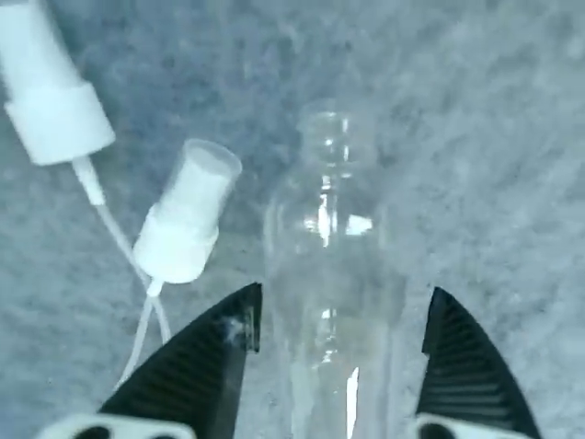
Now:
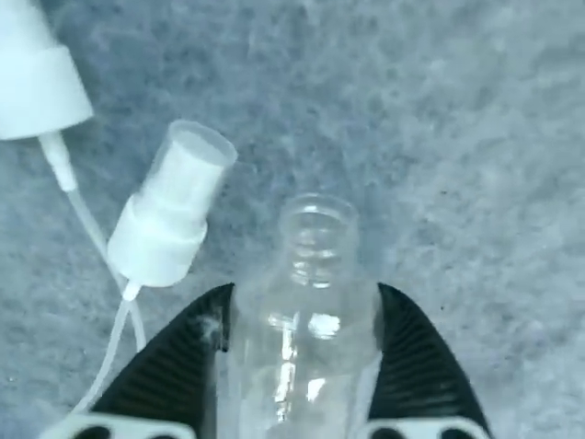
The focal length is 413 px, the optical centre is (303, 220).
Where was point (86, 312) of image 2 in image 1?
[114, 312]
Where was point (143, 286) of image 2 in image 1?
[165, 283]
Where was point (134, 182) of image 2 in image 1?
[152, 194]
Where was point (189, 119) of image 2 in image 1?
[199, 137]
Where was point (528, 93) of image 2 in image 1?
[486, 96]
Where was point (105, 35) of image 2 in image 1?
[122, 71]
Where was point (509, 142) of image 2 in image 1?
[474, 138]
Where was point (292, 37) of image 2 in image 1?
[281, 62]
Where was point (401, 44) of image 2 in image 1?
[373, 62]
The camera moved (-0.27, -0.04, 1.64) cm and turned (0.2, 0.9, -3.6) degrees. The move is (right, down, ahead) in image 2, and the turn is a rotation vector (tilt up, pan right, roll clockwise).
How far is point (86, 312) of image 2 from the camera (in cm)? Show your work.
Same point in image 1: (114, 312)
Lens distortion: small
Corrected for the turn = (114, 312) rotated by (-0.2, -0.9, 3.6) degrees = (100, 302)
Disparity in x = 100 - 86 = 14 px
Pixels from centre = 100 - 303 = -203 px
Depth = (focal length × move right - pixels from centre × move ahead) / disparity = (413 × (-0.27) - (-203) × 1.64) / 14 = (-111.51 - (-332.92)) / 14 = 221.41 / 14 = 15.8 cm
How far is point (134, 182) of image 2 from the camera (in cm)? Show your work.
Same point in image 1: (152, 194)
Lens distortion: small
Corrected for the turn = (152, 194) rotated by (-0.2, -0.9, 3.6) degrees = (147, 186)
Disparity in x = 147 - 134 = 13 px
Pixels from centre = 147 - 303 = -156 px
Depth = (focal length × move right - pixels from centre × move ahead) / disparity = (413 × (-0.27) - (-156) × 1.64) / 13 = (-111.51 - (-255.84)) / 13 = 144.33 / 13 = 11.1 cm
